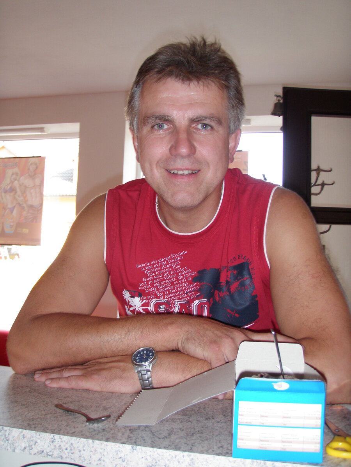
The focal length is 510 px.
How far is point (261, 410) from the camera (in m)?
0.572
